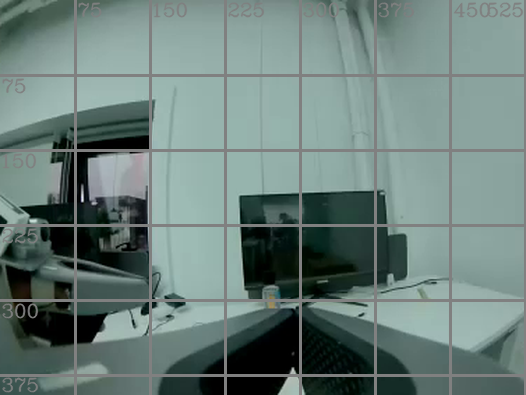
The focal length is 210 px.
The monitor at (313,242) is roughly 363 mm across.
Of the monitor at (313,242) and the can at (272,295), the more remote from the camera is the monitor.
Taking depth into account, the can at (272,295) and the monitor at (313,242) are 270 mm apart.
